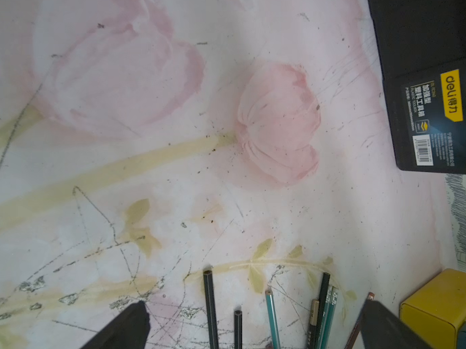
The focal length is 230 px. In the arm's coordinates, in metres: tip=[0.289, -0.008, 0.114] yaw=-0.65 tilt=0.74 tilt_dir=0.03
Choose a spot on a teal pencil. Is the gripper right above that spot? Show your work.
Teal pencil: at (332, 292)
Where the gripper would land: (181, 254)
Offset right in the image ~ 0.182 m
Offset up in the image ~ -0.076 m
Image right, in the arm's axes = (cos(yaw), sin(yaw)) = (cos(-0.65), sin(-0.65)) = (0.796, -0.605)
Image up, in the arm's axes = (-sin(yaw), cos(yaw)) = (0.605, 0.796)
Move = offset right * image right + offset up * image up = 0.182 * (0.796, -0.605) + (-0.076) * (0.605, 0.796) = (0.099, -0.171) m
New position = tip + move = (0.289, -0.008) + (0.099, -0.171) = (0.388, -0.179) m
Distance to move = sqrt(0.099**2 + (-0.171)**2) = 0.198 m
Lined up (within 0.02 m)? 0.198 >= 0.02, so no
